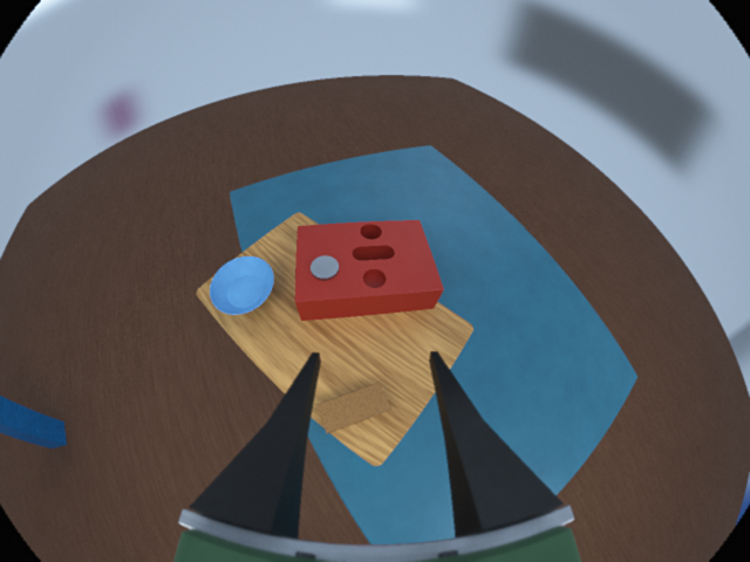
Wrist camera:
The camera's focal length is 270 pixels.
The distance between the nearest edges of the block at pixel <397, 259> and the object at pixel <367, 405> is 102 millimeters.
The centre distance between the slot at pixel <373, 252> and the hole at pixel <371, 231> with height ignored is 43 millimeters.
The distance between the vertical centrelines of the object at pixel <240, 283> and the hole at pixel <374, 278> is 199 millimeters.
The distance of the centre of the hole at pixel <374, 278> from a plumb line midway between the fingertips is 169 millimeters.
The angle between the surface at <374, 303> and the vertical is 0°.
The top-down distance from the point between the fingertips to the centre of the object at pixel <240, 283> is 249 millimeters.
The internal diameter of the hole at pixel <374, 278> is 31 millimeters.
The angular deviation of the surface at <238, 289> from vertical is 90°.
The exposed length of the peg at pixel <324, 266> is 6 millimeters.
